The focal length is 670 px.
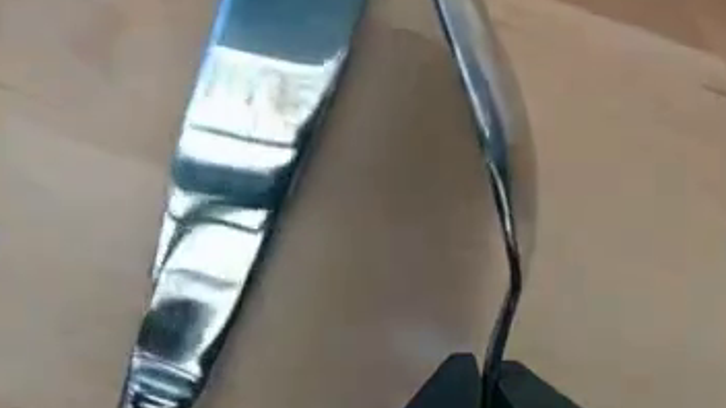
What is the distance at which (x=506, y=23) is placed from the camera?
0.108 metres

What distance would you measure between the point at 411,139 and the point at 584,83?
3.0 cm

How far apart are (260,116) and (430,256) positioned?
0.113 ft

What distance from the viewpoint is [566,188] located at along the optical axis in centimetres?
10.8

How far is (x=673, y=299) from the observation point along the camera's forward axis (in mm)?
108

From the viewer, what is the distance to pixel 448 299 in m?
0.108

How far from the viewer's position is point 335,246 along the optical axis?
109 mm

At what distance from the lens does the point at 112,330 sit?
110 millimetres

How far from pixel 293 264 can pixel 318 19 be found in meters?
0.038

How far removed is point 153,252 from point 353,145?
0.118ft

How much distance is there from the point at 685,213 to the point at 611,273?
0.052ft

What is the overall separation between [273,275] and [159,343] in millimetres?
21

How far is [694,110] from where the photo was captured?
108 millimetres

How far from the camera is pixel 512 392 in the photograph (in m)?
0.085

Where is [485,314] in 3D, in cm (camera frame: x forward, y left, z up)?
(10.8, -2.0, -1.8)

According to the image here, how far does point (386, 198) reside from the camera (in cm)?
10.8

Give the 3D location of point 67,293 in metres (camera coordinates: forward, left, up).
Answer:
(0.110, 0.047, -0.014)

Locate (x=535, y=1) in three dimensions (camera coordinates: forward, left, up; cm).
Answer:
(10.8, -2.8, 3.2)
